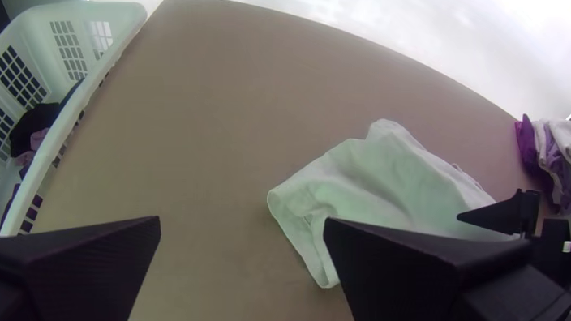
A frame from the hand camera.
1. Could you estimate how far the shirt near (374, 181) is from the camera? Answer in mm.
Approximately 355 mm
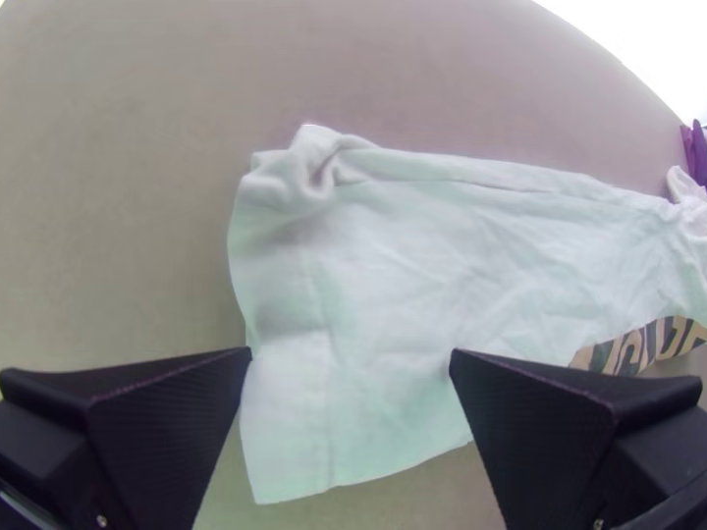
2. Could you estimate how far pixel (201, 123) is from the camera? Answer in mm.
Approximately 142 mm
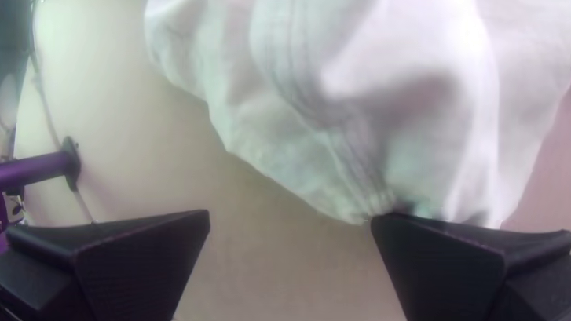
3. Could you estimate how far pixel (85, 268) is from the camera? Answer in mm.
Approximately 43 mm
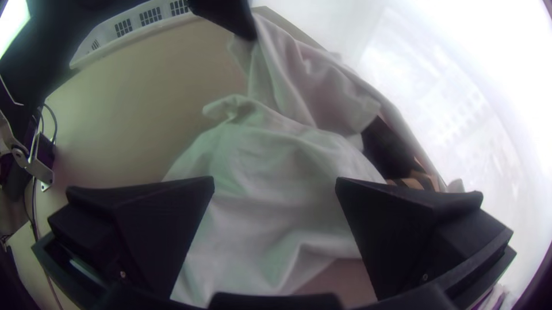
4. Could you estimate how far the cloth near (264, 212) is from the camera? Answer in mm.
Approximately 182 mm
